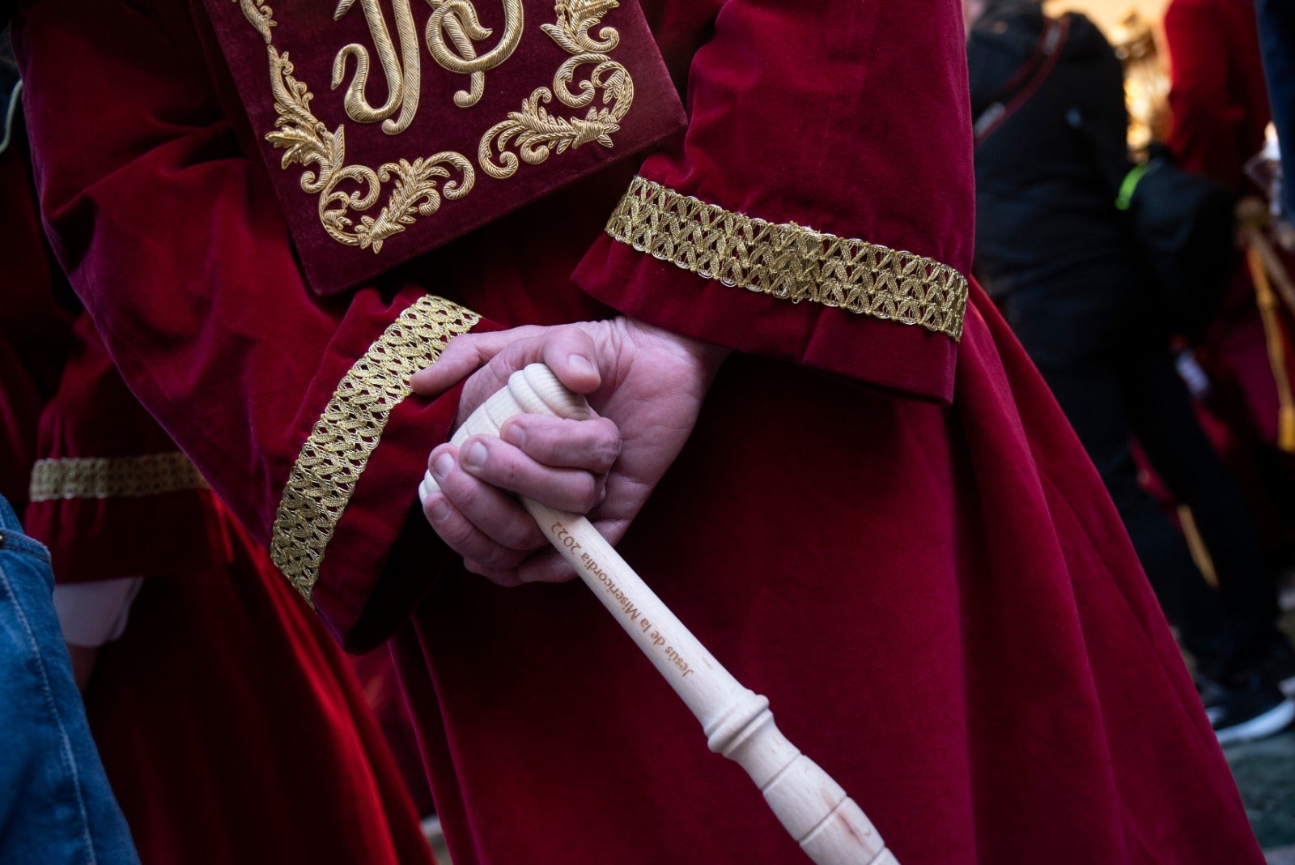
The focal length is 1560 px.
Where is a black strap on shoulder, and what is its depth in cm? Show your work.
Position in the image: (1025, 79)
Endpoints: (975, 144), (1068, 15)
Apparent size = sqrt((1068 - 975)**2 + (144 - 15)**2) = 159 px
Physical size ~ 22.0 cm
Depth = focal length * physical size / apparent size = 1560 * 22.0 / 159 = 215.8 cm
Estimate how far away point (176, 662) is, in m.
1.391
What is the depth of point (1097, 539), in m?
1.077
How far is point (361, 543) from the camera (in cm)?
95.8
